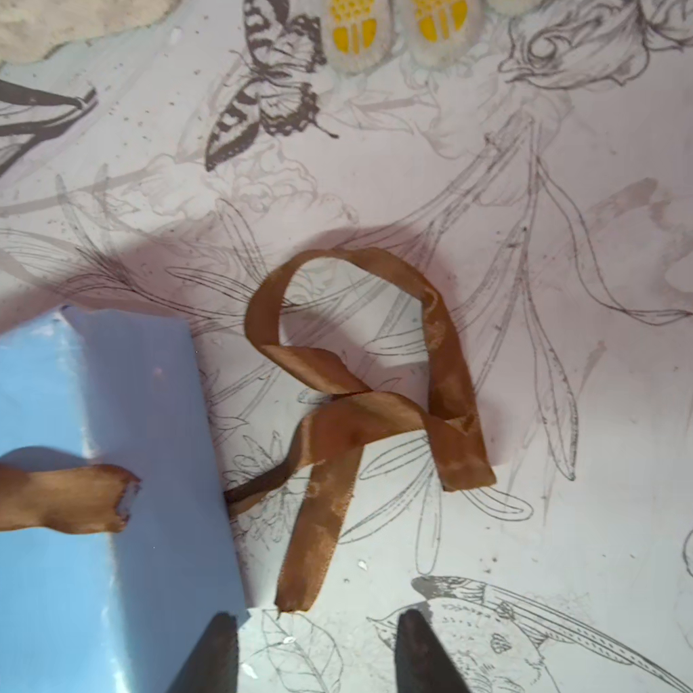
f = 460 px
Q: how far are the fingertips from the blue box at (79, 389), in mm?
~109 mm.
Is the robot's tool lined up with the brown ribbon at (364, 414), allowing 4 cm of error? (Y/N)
Y.
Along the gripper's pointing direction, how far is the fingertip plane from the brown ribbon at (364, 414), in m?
~0.106 m.
